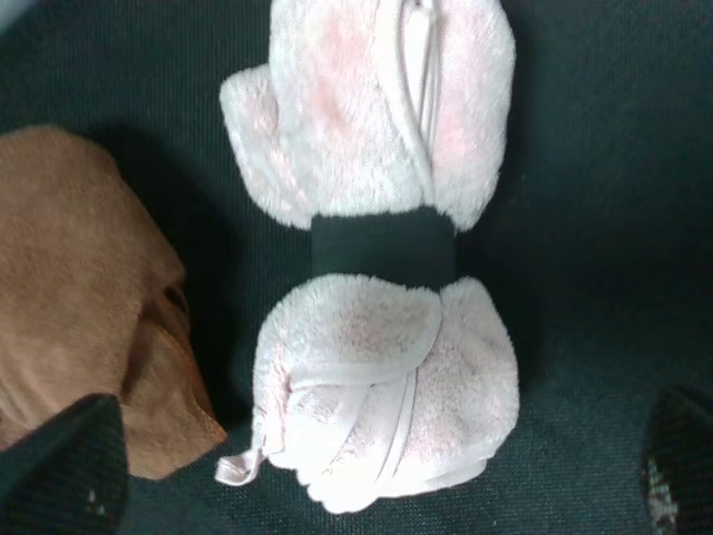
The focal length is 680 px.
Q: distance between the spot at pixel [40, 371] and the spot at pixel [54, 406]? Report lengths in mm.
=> Roughly 12 millimeters in a straight line.
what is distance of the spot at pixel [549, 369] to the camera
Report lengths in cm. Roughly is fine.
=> I'd say 28 centimeters.
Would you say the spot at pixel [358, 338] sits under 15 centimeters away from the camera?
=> Nope
